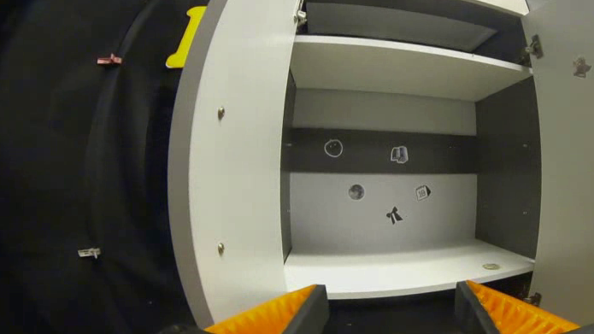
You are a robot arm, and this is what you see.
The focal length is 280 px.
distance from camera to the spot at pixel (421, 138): 62.9 centimetres
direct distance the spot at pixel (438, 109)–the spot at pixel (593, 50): 44.4 centimetres
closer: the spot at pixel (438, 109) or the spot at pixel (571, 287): the spot at pixel (571, 287)
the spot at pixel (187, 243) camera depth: 14.2 centimetres
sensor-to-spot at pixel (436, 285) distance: 36.3 centimetres
